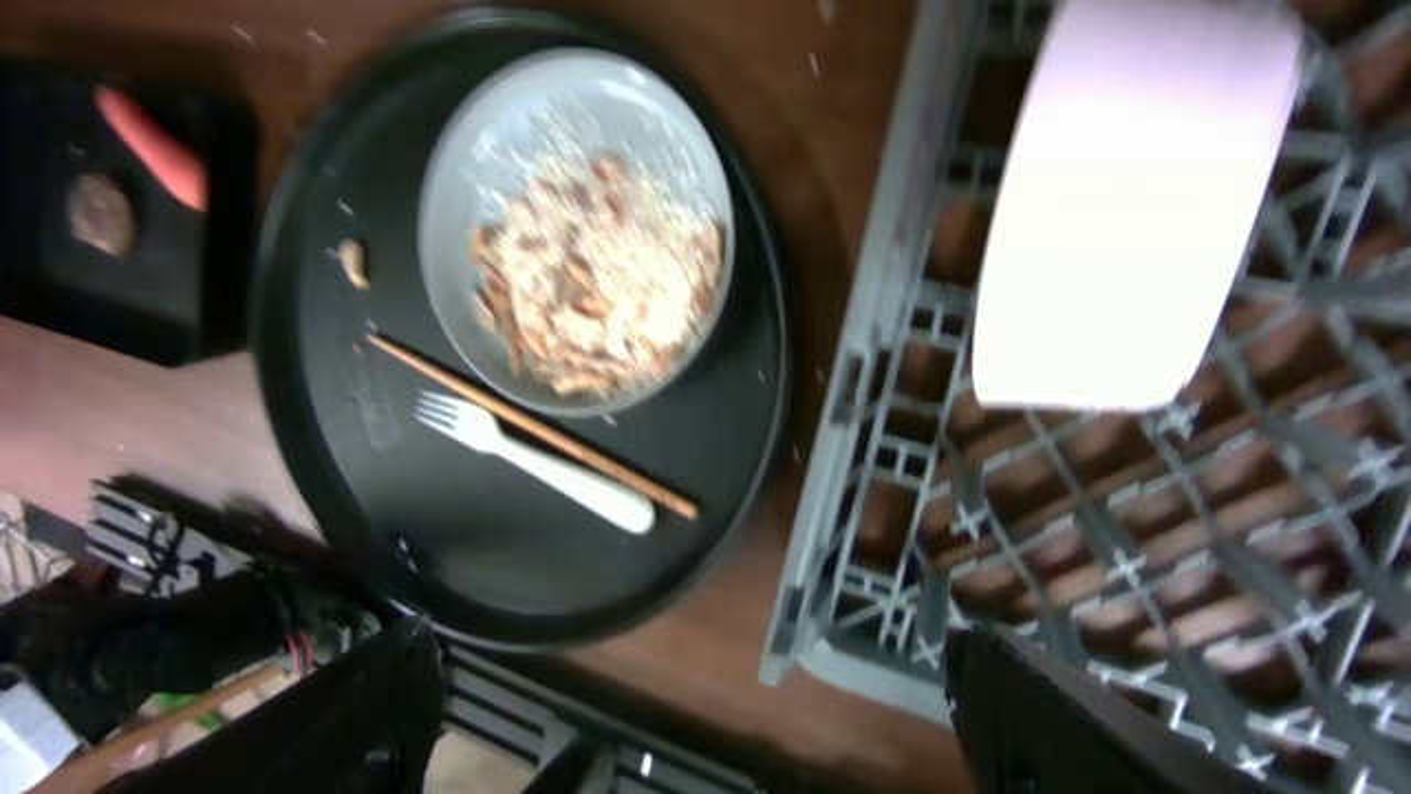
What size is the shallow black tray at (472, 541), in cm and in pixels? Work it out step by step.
True span: about 35.4 cm
Opposite edges: (385, 55), (661, 607)
Span in pixels = sqrt((661 - 385)^2 + (607 - 55)^2) = 617 px
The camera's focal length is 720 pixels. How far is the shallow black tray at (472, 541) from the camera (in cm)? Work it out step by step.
Depth = focal length * true span / span in pixels = 720 * 35.4 / 617 = 41.3 cm
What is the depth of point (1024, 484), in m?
0.329
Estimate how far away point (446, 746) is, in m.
0.474
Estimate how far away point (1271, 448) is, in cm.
29.5
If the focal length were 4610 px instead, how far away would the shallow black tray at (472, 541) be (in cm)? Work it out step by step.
Depth = focal length * true span / span in pixels = 4610 * 35.4 / 617 = 264.5 cm
